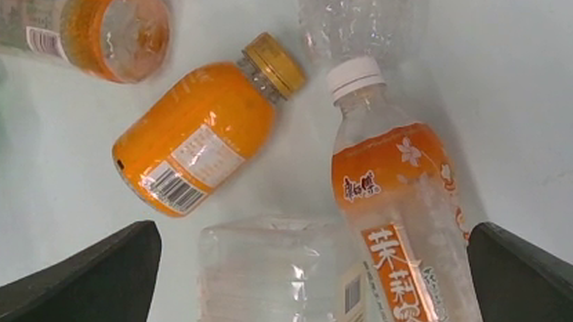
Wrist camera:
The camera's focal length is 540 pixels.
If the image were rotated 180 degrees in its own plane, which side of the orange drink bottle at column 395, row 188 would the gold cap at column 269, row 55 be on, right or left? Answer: right
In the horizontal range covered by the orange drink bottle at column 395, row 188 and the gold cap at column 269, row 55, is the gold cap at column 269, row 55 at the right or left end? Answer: left
